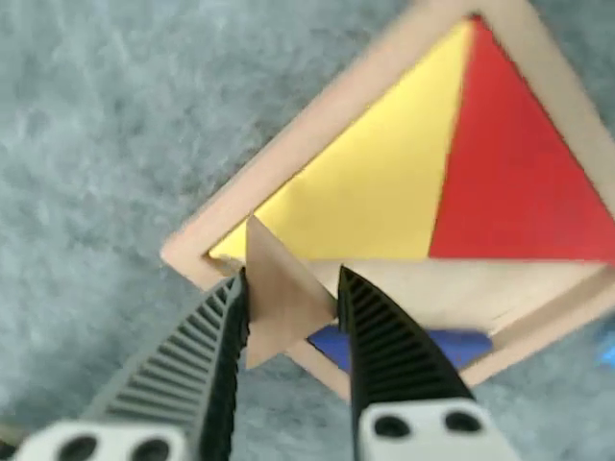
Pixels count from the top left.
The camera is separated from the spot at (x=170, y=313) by 6.4 in.
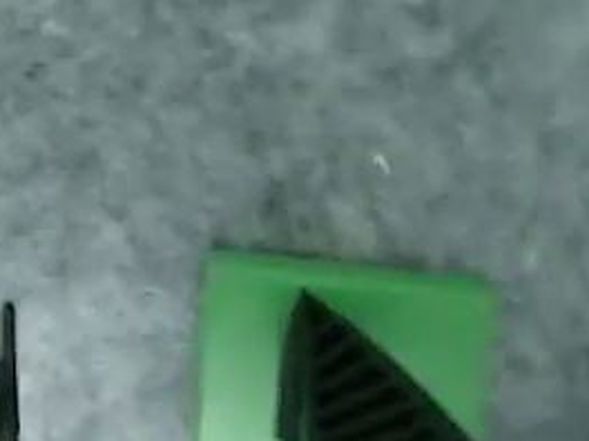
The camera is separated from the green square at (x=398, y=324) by 4.9 in.
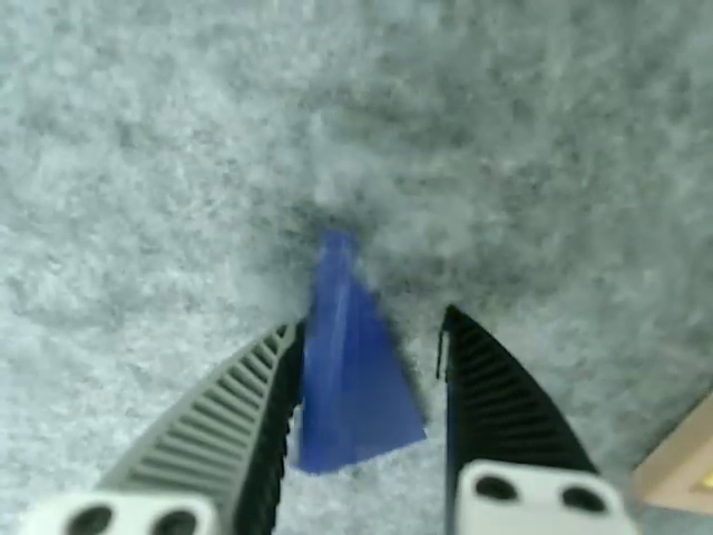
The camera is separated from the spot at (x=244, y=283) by 4.3 in.
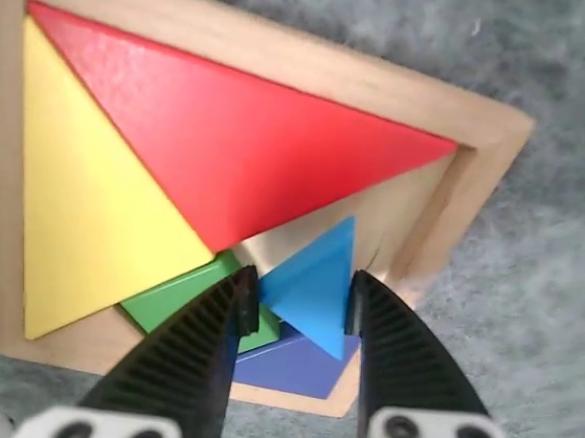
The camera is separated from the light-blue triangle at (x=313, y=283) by 4.2 in.
